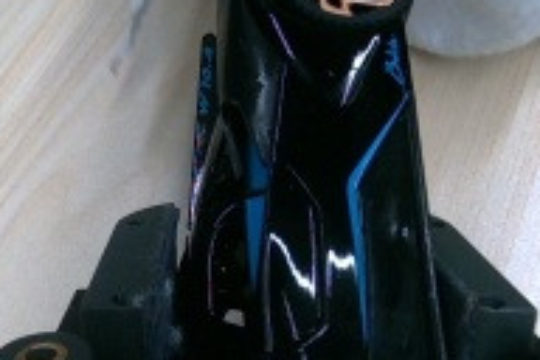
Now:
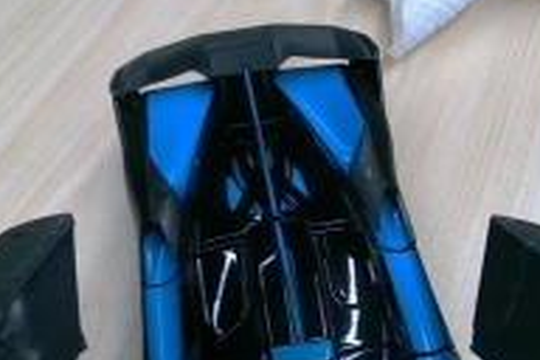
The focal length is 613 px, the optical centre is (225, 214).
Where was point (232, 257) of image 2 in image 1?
moved
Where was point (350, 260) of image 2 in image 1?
moved
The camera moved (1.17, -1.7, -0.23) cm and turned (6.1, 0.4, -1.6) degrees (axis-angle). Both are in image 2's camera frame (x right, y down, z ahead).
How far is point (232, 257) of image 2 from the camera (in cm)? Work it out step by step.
Match in image 1: it moved, so can't triangulate
Estimated depth ≈ 13.2 cm
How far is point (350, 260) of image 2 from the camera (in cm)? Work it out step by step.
Match in image 1: it moved, so can't triangulate
Estimated depth ≈ 13.1 cm
